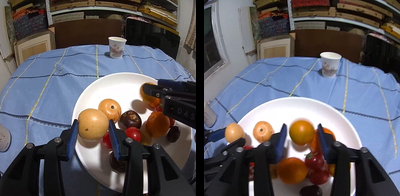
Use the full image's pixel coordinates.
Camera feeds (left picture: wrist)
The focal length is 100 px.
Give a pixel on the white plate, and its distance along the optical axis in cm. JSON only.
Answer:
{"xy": [109, 83], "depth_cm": 21.5}

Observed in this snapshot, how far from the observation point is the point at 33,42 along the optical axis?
84.0cm

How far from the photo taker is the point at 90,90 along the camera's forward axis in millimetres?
187

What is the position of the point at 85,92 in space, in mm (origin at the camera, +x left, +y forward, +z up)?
(24, 178, 10)

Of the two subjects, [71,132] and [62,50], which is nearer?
[71,132]

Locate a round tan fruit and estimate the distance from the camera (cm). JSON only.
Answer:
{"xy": [92, 124], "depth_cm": 10.2}

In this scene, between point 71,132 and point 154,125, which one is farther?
point 154,125

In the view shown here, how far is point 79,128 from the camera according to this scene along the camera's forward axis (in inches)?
4.12

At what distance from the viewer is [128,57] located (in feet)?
1.237

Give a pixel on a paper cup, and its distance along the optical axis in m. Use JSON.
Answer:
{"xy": [116, 48], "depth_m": 0.325}

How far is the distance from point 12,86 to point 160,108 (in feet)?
1.453

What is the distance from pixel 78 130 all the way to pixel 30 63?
1.455ft

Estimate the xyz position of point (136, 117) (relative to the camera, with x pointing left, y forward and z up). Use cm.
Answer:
(-6.7, 15.4, -3.4)

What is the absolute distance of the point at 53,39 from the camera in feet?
2.913

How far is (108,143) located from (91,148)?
0.028 m

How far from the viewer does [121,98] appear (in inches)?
8.26

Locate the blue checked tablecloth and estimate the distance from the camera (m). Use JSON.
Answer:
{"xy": [47, 89], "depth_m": 0.238}

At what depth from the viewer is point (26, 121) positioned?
16.5cm

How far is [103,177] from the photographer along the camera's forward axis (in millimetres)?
93

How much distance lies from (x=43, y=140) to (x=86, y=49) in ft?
1.378

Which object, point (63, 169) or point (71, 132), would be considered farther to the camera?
point (63, 169)
